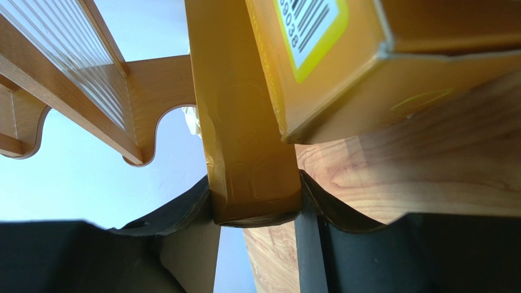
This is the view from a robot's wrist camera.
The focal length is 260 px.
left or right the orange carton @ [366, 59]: right
